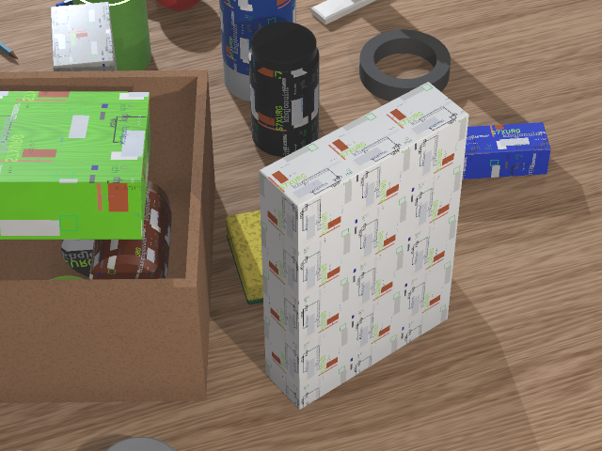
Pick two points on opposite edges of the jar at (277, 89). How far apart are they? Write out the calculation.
Real span ≈ 7.5 cm
Edge pixels: (250, 89), (318, 89)
Span in pixels = 318 - 250 = 68 px
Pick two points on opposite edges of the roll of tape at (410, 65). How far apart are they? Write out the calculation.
Real span ≈ 10.8 cm
Edge pixels: (359, 65), (450, 65)
Span in pixels = 450 - 359 = 91 px
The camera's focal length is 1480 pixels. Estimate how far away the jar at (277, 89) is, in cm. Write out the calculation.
Depth = focal length * real span / span in pixels = 1480 * 7.5 / 68 = 163.2 cm
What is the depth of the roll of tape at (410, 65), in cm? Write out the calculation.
Depth = focal length * real span / span in pixels = 1480 * 10.8 / 91 = 175.6 cm
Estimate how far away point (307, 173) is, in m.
1.266
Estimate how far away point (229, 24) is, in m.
1.689
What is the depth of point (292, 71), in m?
1.599
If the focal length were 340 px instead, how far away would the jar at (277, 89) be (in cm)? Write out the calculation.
Depth = focal length * real span / span in pixels = 340 * 7.5 / 68 = 37.5 cm
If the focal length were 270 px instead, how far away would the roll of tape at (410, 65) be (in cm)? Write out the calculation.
Depth = focal length * real span / span in pixels = 270 * 10.8 / 91 = 32.0 cm
